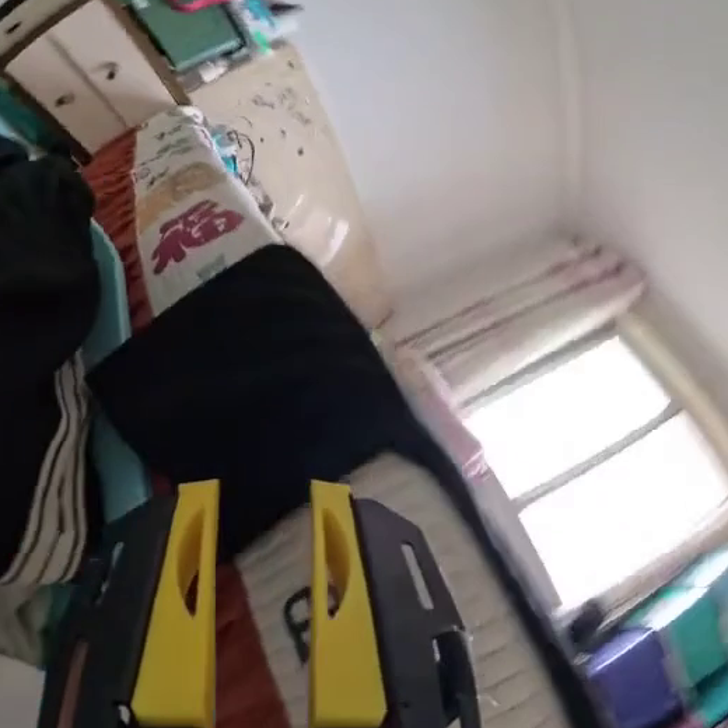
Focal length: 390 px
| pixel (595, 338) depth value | 346 cm |
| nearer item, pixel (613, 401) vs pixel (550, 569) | pixel (550, 569) |
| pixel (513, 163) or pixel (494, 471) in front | pixel (494, 471) |
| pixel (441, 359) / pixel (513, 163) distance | 186 cm |
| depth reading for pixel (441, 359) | 325 cm |
